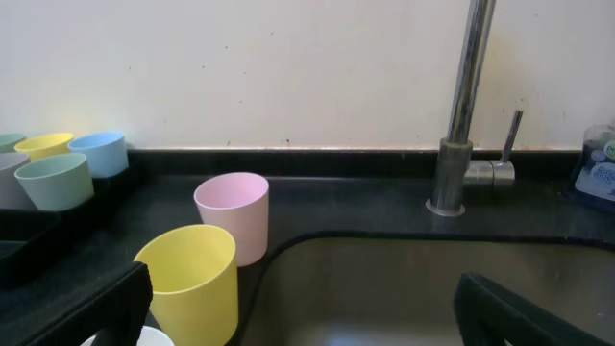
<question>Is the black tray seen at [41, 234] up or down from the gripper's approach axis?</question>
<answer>down</answer>
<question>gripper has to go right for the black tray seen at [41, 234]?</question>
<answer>no</answer>
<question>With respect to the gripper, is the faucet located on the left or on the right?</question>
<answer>right</answer>
